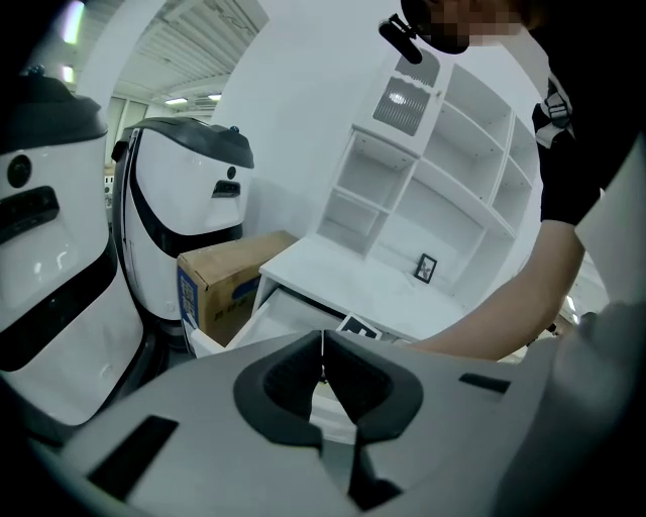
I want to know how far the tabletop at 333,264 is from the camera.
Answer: 22.1 in.
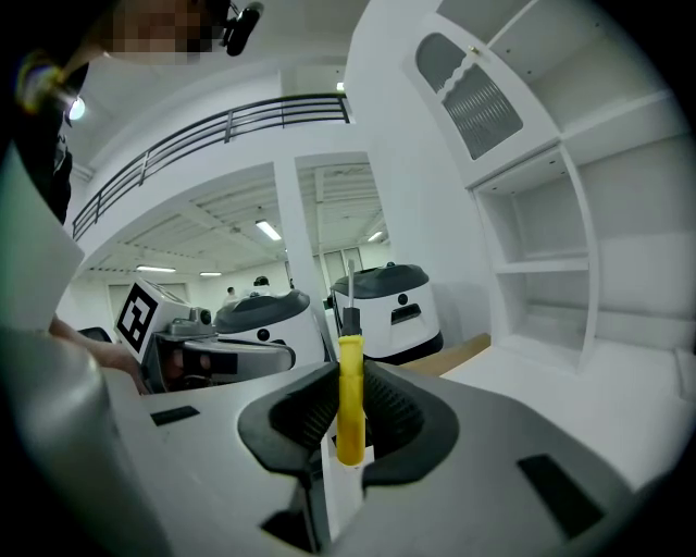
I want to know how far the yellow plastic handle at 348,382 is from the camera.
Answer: 4.0 in.
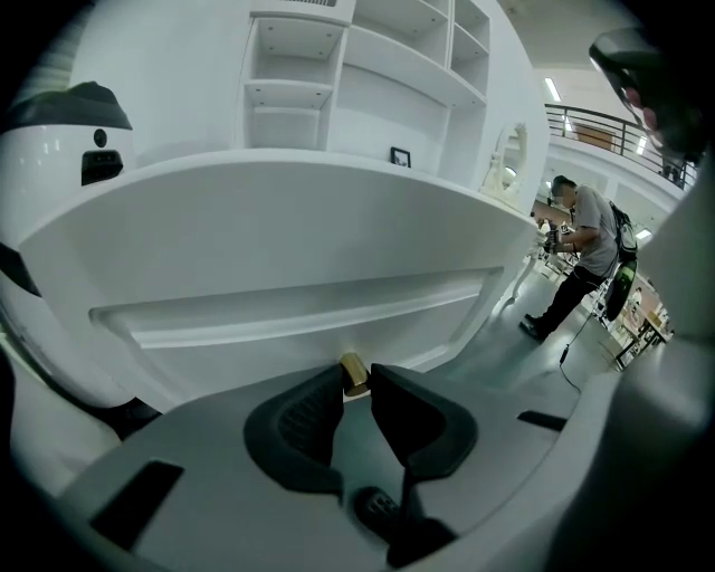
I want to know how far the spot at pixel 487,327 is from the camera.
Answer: 40.1 in.
